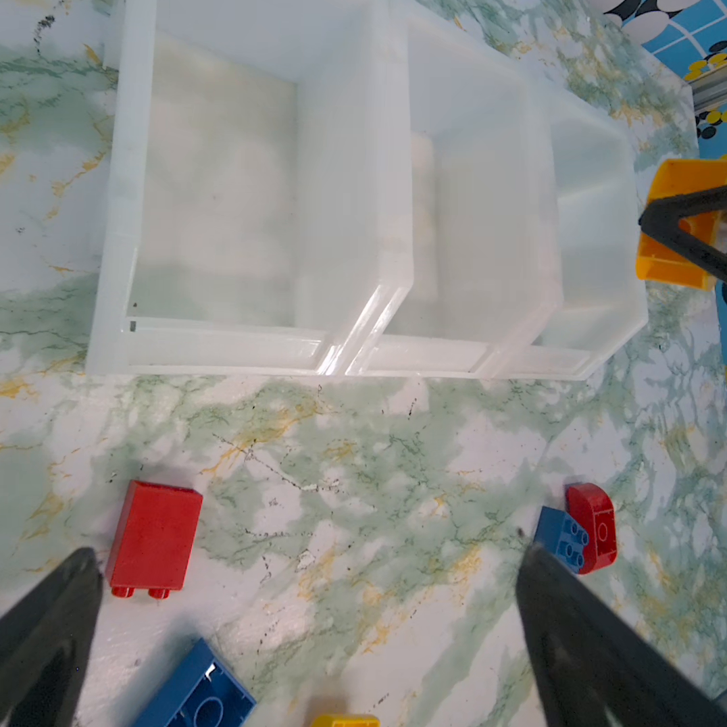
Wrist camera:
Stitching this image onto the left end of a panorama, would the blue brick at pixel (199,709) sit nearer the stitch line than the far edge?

no

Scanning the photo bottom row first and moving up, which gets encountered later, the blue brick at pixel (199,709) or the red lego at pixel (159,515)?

the red lego

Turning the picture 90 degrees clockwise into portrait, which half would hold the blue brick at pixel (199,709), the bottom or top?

top

